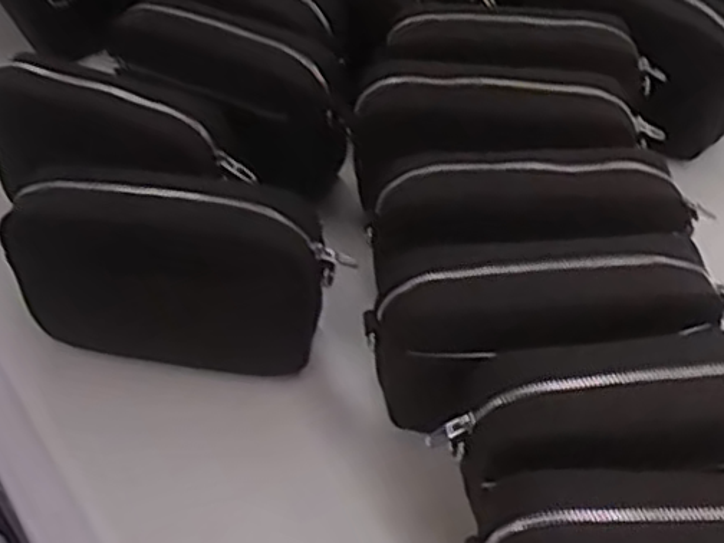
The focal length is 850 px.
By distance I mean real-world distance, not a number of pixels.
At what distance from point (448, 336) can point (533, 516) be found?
118 millimetres

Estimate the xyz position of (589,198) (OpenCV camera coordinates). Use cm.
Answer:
(13.8, -4.4, 51.4)

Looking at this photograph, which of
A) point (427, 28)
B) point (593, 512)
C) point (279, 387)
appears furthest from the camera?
point (427, 28)

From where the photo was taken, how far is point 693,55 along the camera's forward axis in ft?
2.06

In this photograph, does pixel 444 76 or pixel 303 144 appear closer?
pixel 444 76

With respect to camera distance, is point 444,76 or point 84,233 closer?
point 84,233

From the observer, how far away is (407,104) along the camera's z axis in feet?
1.87

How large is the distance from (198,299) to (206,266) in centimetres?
2.7

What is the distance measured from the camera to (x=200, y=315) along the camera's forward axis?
53.9 centimetres

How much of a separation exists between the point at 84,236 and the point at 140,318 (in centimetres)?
6.6

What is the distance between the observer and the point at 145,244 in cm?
50.6

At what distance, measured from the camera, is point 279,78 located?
0.62 m

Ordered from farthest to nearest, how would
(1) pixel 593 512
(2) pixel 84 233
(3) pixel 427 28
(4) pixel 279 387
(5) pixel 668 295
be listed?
(3) pixel 427 28 > (4) pixel 279 387 > (2) pixel 84 233 > (5) pixel 668 295 > (1) pixel 593 512

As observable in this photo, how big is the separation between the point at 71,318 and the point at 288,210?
159 mm

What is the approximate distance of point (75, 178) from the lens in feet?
1.71

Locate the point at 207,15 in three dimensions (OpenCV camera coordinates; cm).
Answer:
(-11.4, -19.0, 63.9)

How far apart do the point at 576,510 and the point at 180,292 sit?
0.896 feet

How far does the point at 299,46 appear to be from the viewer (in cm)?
61.3

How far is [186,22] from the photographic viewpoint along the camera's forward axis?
2.079 ft

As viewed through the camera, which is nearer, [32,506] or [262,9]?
[32,506]

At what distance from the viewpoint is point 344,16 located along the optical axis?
0.66 meters

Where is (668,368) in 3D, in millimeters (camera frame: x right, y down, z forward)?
(152, 48, 418)

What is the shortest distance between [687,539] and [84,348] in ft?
1.29
